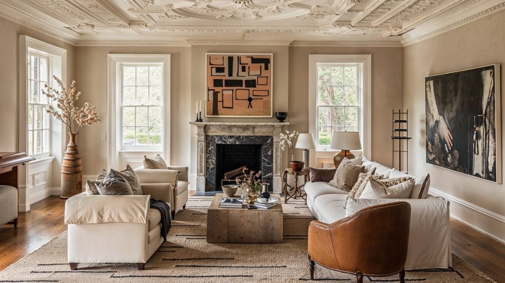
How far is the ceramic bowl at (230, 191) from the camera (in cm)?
442.2
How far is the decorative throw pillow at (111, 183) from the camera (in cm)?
331.6
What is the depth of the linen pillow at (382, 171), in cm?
429.3
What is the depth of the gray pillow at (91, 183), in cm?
333.6
